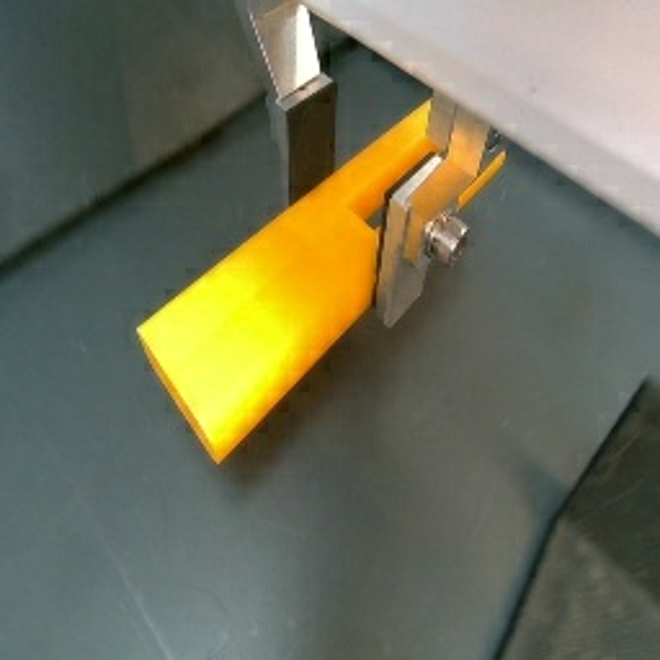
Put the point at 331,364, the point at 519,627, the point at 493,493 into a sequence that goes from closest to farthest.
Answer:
the point at 519,627, the point at 493,493, the point at 331,364

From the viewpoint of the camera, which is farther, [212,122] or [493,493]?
[212,122]

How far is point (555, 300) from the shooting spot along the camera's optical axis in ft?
0.583

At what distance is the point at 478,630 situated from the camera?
11.7 cm

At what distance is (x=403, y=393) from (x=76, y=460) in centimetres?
11.8

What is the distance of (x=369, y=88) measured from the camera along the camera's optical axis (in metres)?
0.255

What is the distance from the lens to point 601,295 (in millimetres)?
180

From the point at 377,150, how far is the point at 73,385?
139 millimetres

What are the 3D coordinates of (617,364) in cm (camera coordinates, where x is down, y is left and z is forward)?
(1.0, -12.0, 16.3)

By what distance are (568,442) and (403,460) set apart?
0.202 ft

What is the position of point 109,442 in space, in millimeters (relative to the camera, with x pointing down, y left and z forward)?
(29, 75, 141)

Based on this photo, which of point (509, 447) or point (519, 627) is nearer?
point (519, 627)

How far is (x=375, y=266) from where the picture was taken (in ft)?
0.452

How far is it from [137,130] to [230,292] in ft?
0.368

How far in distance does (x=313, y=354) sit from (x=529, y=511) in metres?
0.083

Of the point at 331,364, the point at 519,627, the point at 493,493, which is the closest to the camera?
the point at 519,627

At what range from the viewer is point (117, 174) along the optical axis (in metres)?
0.192

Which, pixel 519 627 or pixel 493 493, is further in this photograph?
pixel 493 493

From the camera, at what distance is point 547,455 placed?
0.143 metres

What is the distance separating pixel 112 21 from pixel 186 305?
13.5 cm

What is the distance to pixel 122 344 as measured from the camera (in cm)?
16.0

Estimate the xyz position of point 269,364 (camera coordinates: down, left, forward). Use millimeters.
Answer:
(7, 15, 119)

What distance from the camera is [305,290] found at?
0.132 meters
